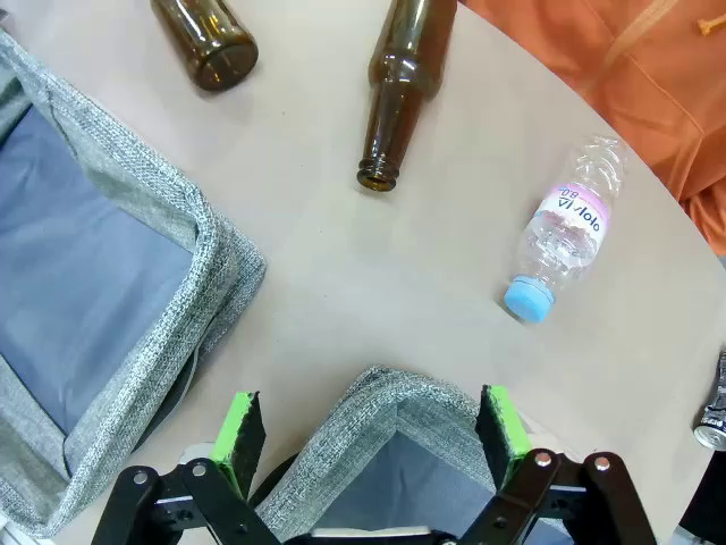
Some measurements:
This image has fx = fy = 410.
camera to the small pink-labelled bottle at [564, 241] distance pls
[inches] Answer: The small pink-labelled bottle at [564, 241] sits about 10.5in away.
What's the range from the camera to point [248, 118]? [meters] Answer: Point [248, 118] sits about 0.279m away.
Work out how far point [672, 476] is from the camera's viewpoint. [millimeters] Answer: It's 287mm away.
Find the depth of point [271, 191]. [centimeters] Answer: Maybe 27.3cm.
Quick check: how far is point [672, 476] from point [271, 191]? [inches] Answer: I'd say 17.7in.
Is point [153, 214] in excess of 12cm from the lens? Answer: yes
